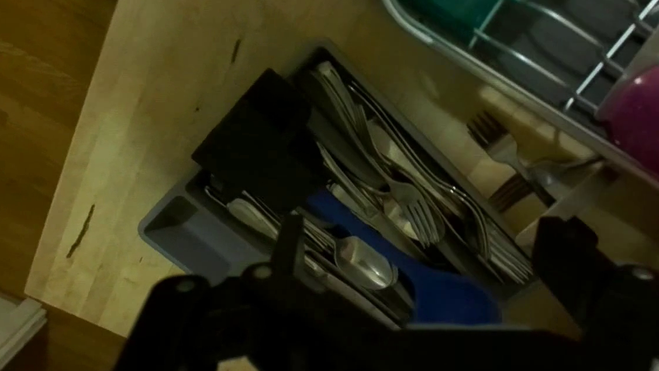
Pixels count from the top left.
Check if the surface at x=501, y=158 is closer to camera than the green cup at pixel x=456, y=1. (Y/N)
N
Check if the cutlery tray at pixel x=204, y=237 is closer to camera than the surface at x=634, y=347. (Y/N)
N
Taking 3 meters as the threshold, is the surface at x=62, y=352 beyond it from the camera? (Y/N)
N
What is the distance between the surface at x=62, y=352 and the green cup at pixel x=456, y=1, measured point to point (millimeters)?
2243 millimeters
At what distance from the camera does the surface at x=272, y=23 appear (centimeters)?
36 centimeters
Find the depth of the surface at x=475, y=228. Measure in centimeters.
40 centimeters
